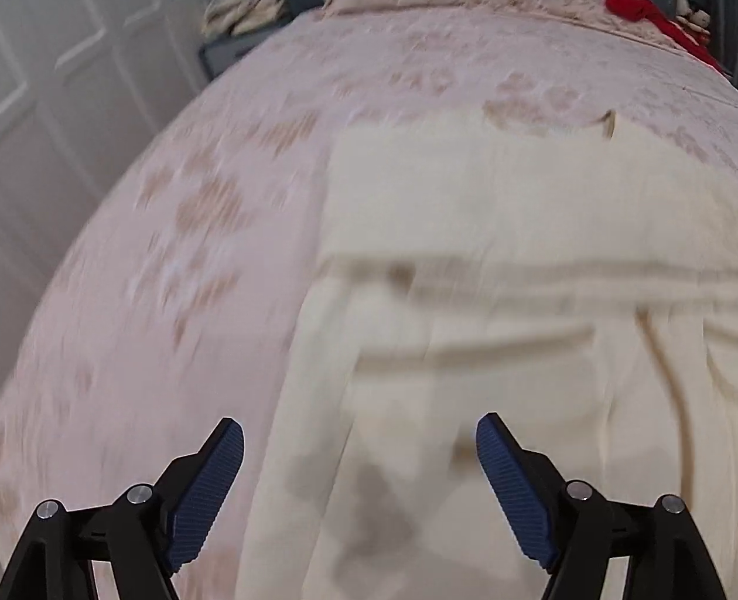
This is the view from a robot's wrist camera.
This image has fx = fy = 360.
**Given the spot at pixel 410,45 and the spot at pixel 414,479, return the one farther from the camera.
Options: the spot at pixel 410,45 | the spot at pixel 414,479**
the spot at pixel 410,45

**Roughly how far is the spot at pixel 588,231 from the spot at pixel 410,45 in the actual scene?
Options: 0.380 m | 0.642 m | 1.834 m | 1.085 m**
0.642 m

**What's the z-distance of the spot at pixel 588,231 from the camera?
Options: 0.259 m | 0.165 m**
0.259 m

